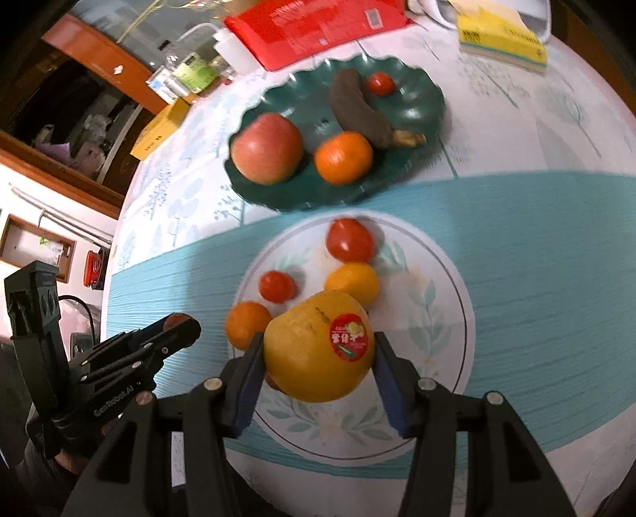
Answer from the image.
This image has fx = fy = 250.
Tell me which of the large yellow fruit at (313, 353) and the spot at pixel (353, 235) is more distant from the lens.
The spot at pixel (353, 235)

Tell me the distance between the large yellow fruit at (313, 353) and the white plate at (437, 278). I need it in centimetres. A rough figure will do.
11 centimetres

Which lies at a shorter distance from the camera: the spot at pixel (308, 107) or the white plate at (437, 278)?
The white plate at (437, 278)

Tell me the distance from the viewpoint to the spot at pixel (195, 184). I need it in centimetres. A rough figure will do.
30 centimetres

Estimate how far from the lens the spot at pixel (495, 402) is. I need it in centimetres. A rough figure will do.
6 centimetres

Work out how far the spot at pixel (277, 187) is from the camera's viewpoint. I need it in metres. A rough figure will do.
0.22 metres

